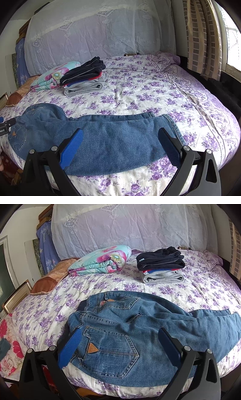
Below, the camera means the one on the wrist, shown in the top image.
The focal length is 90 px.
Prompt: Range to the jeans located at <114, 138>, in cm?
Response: About 18.5 centimeters.

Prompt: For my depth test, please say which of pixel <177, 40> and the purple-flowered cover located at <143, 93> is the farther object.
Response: That would be pixel <177, 40>.

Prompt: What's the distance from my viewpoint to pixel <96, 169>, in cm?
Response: 14.2 centimeters or so.

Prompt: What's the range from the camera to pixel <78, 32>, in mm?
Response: Looks like 676 millimeters.

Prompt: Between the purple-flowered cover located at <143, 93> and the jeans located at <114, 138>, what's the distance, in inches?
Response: My estimate is 11.4 inches.

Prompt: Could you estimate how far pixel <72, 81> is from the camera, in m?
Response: Looks like 0.441 meters.

